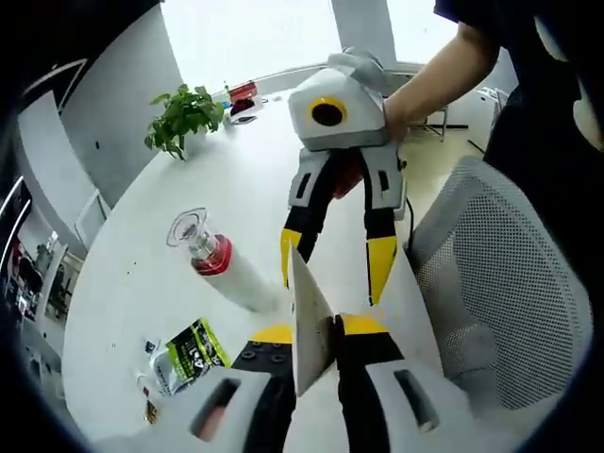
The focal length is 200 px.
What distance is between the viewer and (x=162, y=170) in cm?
78.0

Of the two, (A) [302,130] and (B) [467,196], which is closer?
(A) [302,130]

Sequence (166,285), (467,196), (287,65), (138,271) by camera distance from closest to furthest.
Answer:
1. (467,196)
2. (166,285)
3. (138,271)
4. (287,65)

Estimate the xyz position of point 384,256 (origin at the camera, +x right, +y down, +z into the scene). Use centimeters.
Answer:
(5.4, 2.1, 13.0)

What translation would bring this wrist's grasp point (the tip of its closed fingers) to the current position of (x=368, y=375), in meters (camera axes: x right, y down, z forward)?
(0.023, -0.001, -0.075)

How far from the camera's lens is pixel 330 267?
0.926ft

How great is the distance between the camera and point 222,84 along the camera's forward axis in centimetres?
167.9

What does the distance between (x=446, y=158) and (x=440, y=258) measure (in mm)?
2055

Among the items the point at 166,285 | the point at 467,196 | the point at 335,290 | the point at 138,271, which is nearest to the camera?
the point at 467,196

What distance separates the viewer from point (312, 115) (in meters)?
0.132

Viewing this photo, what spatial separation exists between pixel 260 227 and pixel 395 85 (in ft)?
6.932

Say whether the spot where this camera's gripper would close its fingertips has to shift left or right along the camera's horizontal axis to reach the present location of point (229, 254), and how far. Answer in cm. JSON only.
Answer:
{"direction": "left", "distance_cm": 6.8}

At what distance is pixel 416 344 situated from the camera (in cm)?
18.2

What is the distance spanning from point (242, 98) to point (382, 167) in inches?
57.95

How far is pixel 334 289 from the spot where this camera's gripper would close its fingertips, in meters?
0.145

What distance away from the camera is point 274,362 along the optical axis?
0.214ft

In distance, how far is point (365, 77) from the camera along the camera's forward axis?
0.381 feet

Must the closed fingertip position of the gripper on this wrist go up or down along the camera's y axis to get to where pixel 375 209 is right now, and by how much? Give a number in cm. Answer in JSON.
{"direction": "up", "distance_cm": 6.3}

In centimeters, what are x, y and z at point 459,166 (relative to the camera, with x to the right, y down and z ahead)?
(18.4, -7.1, 18.0)

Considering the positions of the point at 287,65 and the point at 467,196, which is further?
the point at 287,65

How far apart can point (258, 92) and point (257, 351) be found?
1599 millimetres

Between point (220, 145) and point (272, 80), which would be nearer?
point (220, 145)

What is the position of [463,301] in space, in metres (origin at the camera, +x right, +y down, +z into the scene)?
(0.207, 0.099, 0.187)

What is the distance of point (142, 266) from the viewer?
0.358 m

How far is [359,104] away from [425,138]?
251.4cm

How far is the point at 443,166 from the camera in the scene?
1.556 meters

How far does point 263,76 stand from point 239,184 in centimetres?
194.9
